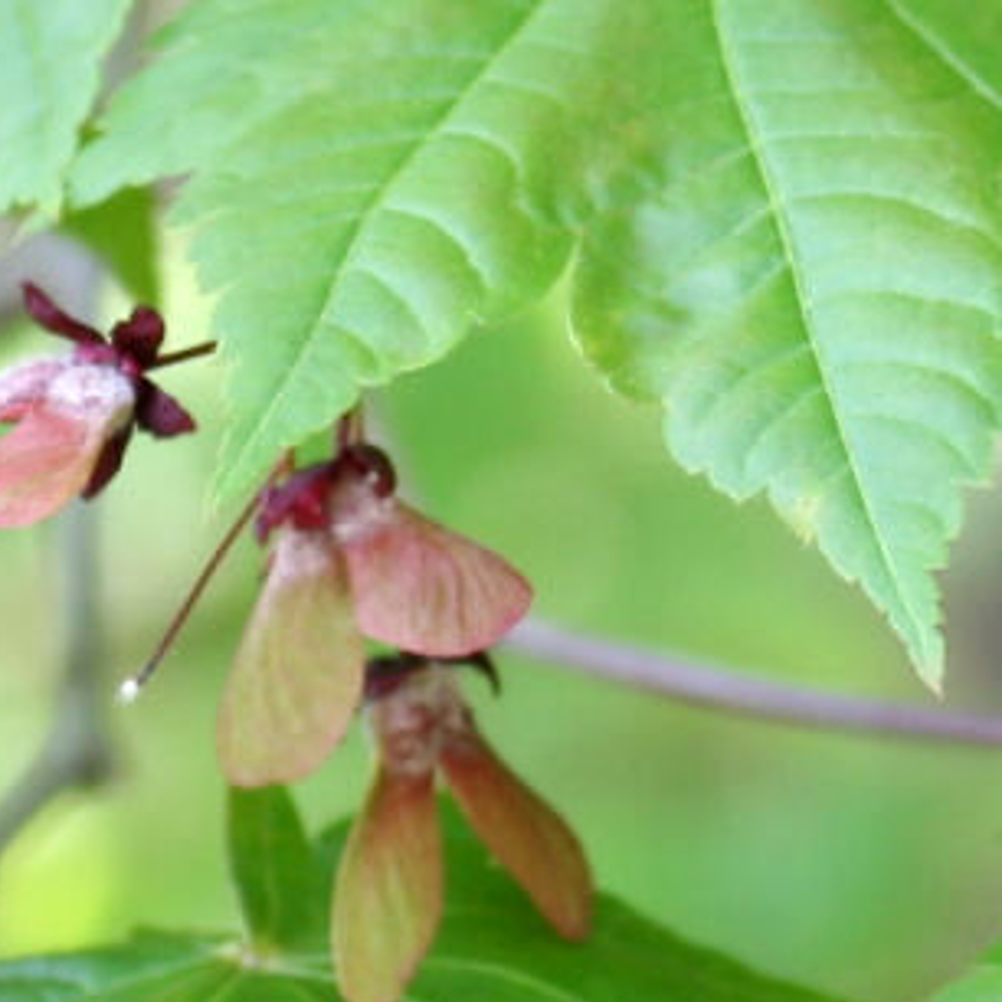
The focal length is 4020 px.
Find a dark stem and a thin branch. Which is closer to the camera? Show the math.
Dark stem: pixel (188, 604), depth ≈ 19.4 cm
Thin branch: pixel (57, 751), depth ≈ 29.6 cm
Comparison: 19.4 < 29.6
Closer: dark stem
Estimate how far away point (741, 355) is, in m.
0.183
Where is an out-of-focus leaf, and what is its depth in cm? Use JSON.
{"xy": [273, 869], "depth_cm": 22.0}
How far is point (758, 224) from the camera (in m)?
0.186
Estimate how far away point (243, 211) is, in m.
0.189
